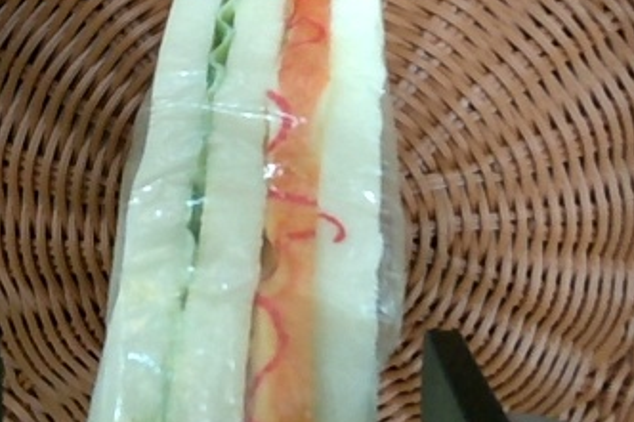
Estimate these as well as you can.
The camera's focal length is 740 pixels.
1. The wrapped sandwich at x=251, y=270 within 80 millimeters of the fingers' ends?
yep
